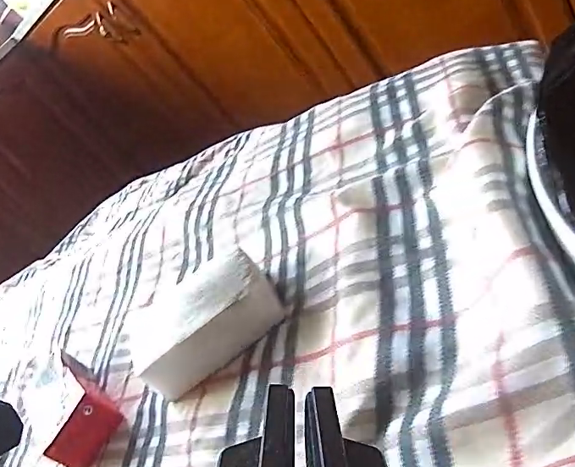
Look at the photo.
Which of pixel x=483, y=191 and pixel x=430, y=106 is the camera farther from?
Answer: Between pixel x=483, y=191 and pixel x=430, y=106, the more distant from the lens is pixel x=430, y=106.
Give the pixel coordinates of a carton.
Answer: x=81, y=425
